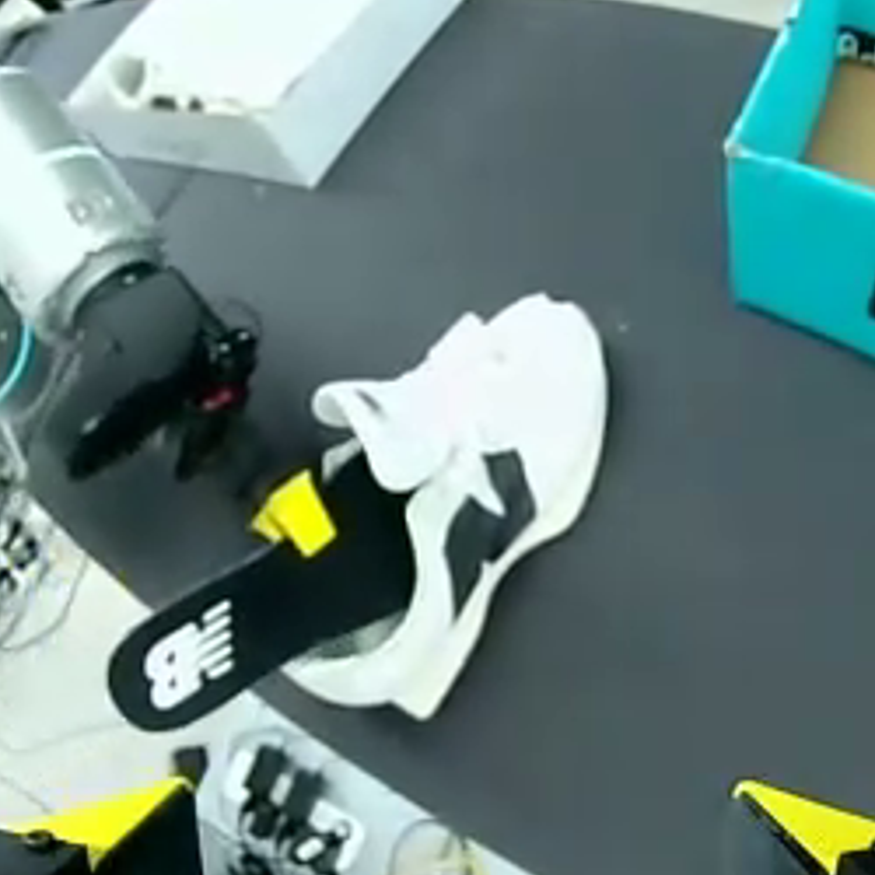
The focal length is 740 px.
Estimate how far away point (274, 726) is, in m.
1.243
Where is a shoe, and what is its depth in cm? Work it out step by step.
Position in the image: (481, 435)
Endpoints: (429, 716), (470, 316)
Size in pixels = √((470 - 429)² + (716 - 316)²) = 402 px
Real size ≈ 24.8 cm
Depth = focal length · real size / size in pixels = 740 · 24.8 / 402 = 45.7 cm
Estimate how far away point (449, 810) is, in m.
0.460
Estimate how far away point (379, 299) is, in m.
0.568
